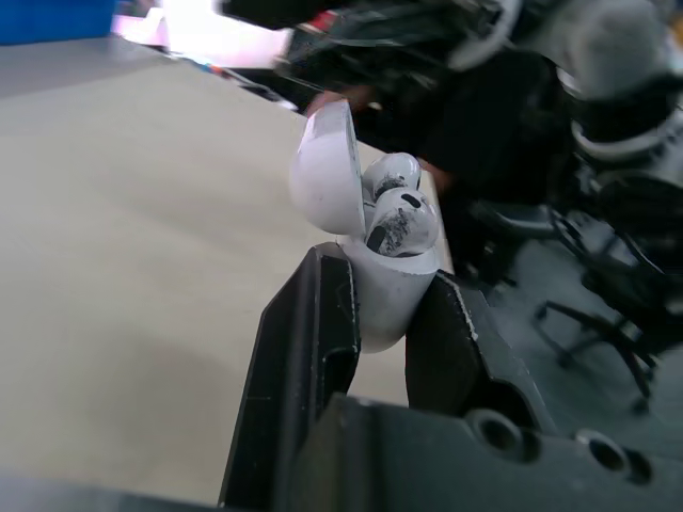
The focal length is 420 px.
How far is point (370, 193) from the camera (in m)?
0.092
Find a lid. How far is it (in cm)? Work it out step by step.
Pixel: (326, 189)
Edge pixels: (290, 173), (360, 168)
Size in pixels = √((360 - 290)² + (173 - 168)²) = 70 px
Actual size ≈ 1.2 cm
Depth = focal length × actual size / size in pixels = 420 × 1.2 / 70 = 7.2 cm
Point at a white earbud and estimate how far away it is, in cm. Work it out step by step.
Pixel: (403, 228)
Edge pixels: (396, 256), (415, 190)
Size in pixels = √((415 - 396)² + (256 - 190)²) = 69 px
Actual size ≈ 1.3 cm
Depth = focal length × actual size / size in pixels = 420 × 1.3 / 69 = 7.9 cm
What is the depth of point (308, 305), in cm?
6.7
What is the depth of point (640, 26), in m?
0.230
